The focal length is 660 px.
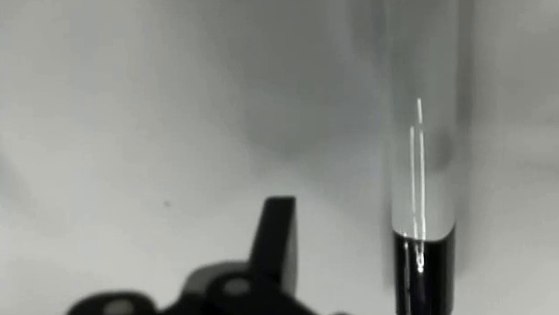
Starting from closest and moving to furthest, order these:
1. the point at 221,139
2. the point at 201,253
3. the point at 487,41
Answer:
the point at 487,41 < the point at 221,139 < the point at 201,253

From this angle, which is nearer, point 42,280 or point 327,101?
point 327,101

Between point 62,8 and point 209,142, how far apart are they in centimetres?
5.4

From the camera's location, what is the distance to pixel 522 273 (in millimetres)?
214

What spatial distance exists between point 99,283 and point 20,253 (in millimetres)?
27

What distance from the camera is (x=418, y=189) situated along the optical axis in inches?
7.84

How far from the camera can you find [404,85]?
18.2 cm

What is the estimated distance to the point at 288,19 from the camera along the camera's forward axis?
177mm

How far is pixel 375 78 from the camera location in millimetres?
184

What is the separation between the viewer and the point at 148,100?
194 millimetres

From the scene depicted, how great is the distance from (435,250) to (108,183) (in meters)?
0.103

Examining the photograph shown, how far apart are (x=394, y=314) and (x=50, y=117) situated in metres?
0.129

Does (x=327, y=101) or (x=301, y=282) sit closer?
(x=327, y=101)

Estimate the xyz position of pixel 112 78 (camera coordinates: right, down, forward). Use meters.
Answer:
(-0.047, -0.022, 0.192)

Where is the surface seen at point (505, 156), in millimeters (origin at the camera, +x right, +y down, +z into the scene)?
(68, 0, 192)

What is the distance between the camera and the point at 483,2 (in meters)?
0.169

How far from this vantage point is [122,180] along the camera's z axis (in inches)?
8.27

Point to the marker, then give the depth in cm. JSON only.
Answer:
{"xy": [420, 47], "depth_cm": 17.3}
